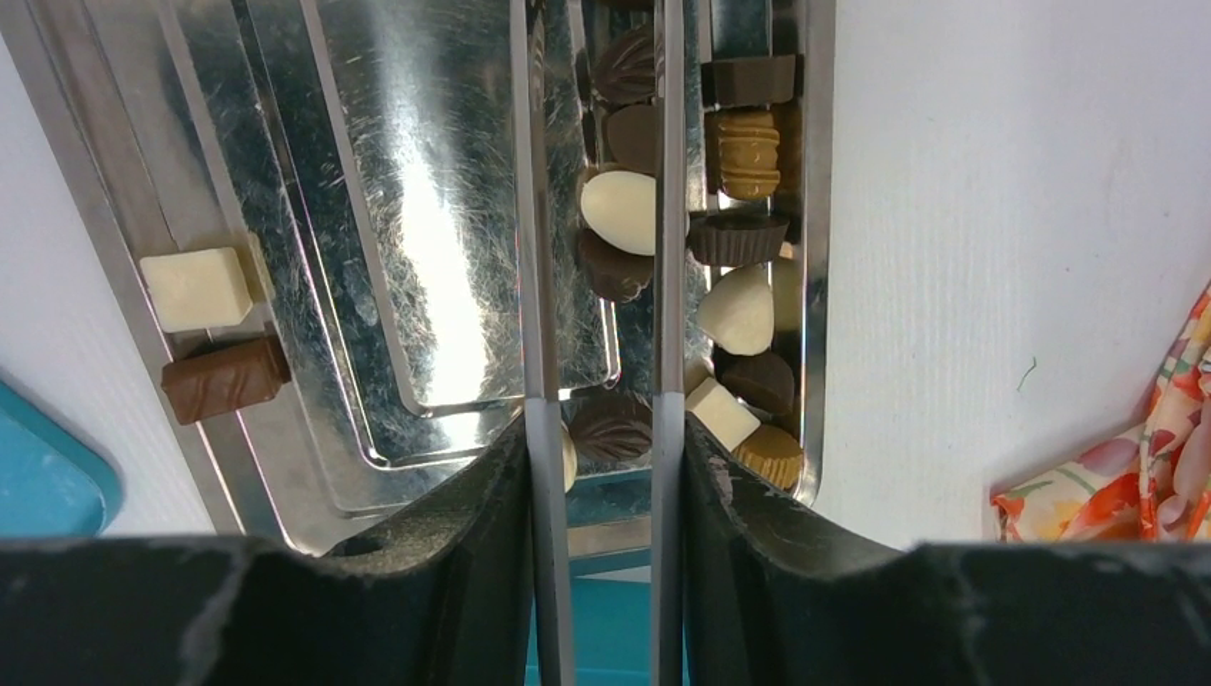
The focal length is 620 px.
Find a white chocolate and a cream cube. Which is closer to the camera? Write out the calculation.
White chocolate: at (194, 282), depth: about 21.0 cm
Cream cube: at (713, 403), depth: about 24.8 cm
Depths: 21.0 < 24.8
Closer to the camera: white chocolate
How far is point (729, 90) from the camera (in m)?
0.207
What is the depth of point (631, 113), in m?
0.208
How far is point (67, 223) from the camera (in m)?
0.216
